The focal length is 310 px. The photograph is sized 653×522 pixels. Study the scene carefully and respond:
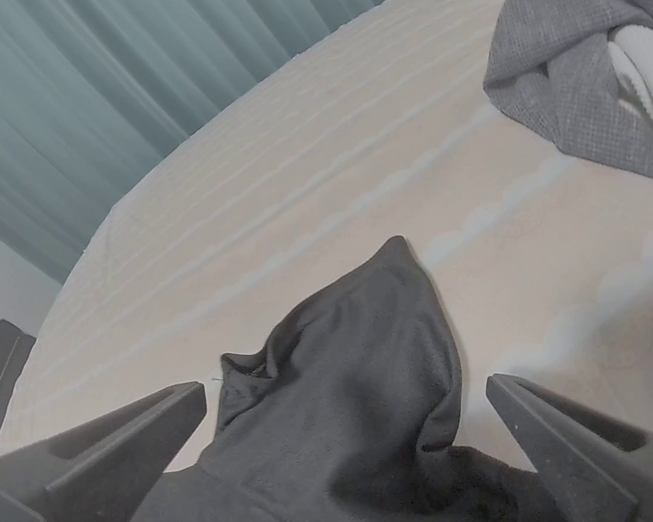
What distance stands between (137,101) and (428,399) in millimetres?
1511

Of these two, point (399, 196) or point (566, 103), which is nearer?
point (566, 103)

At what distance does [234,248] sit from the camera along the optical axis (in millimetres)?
297

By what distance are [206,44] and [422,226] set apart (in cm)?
127.1

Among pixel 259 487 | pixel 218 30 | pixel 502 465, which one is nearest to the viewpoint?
pixel 502 465

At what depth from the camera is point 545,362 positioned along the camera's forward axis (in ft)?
0.341

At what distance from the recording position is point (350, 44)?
1.835 ft

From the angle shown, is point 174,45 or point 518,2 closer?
point 518,2

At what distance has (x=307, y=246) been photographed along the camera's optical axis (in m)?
0.232

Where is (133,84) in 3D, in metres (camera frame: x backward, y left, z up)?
(-1.055, 0.837, 0.730)

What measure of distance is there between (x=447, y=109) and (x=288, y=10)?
43.37 inches

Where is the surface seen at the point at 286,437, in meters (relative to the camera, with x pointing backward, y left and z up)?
(-0.133, 0.019, -0.082)

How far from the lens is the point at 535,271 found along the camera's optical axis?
0.125 metres

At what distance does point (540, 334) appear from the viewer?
4.35 inches

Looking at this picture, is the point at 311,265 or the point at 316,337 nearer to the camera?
the point at 316,337

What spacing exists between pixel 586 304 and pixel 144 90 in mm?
1511

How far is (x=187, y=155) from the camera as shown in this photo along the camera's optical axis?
2.613 feet

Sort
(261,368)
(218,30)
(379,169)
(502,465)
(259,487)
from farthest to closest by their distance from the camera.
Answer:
(218,30)
(379,169)
(261,368)
(259,487)
(502,465)

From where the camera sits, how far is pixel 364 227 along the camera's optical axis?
209 millimetres

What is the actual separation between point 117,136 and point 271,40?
0.840m

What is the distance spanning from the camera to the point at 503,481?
3.20 inches

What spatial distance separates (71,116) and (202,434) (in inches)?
64.61

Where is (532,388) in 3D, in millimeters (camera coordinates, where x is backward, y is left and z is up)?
(-76, -59, -38)
